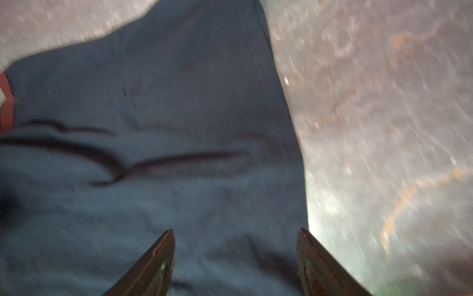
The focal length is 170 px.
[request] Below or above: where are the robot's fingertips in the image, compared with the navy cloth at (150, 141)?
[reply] Below
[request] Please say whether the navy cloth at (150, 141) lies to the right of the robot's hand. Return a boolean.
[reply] False
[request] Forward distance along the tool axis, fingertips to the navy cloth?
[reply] 6.4 inches
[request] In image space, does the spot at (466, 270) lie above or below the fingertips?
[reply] Below
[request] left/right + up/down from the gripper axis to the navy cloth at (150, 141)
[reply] 4.8 inches left / 0.8 inches down
